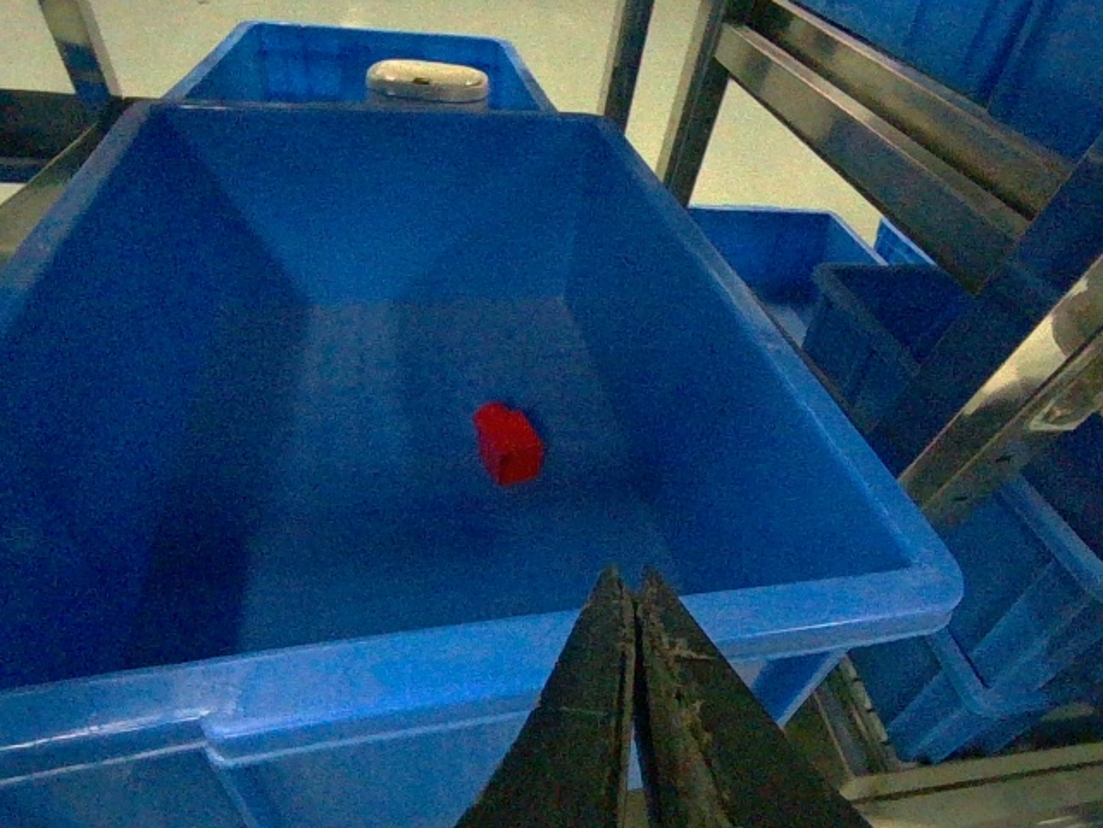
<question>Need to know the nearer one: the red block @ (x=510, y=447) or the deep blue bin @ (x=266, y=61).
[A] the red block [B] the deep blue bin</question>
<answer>[A]</answer>
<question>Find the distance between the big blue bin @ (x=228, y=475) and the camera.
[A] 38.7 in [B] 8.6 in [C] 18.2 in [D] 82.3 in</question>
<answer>[C]</answer>
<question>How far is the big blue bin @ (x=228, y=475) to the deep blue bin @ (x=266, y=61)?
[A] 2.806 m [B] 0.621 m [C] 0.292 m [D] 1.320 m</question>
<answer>[B]</answer>
